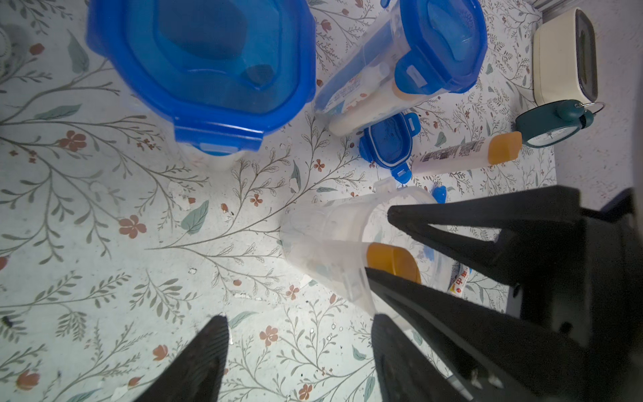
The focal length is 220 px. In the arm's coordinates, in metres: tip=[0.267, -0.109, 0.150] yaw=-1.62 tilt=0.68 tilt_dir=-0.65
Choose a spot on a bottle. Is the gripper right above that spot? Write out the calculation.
Bottle: at (496, 149)
Spot straight below the gripper: (245, 263)
Offset right in the image ≈ 0.249 m
Offset up in the image ≈ 0.111 m
Image right, in the arm's axes = (cos(yaw), sin(yaw)) = (cos(-1.62), sin(-1.62)) = (-0.049, -0.999)
Image up, in the arm's axes = (-sin(yaw), cos(yaw)) = (0.999, -0.049)
Move = offset right × image right + offset up × image up = 0.249 × (-0.049, -0.999) + 0.111 × (0.999, -0.049) = (0.099, -0.254) m
Goal = tip + move = (0.267, -0.109) + (0.099, -0.254) = (0.366, -0.363) m
Length of the move = √(0.099² + (-0.254)²) = 0.273 m
Lined up (within 0.02 m)? 0.273 ≥ 0.02, so no
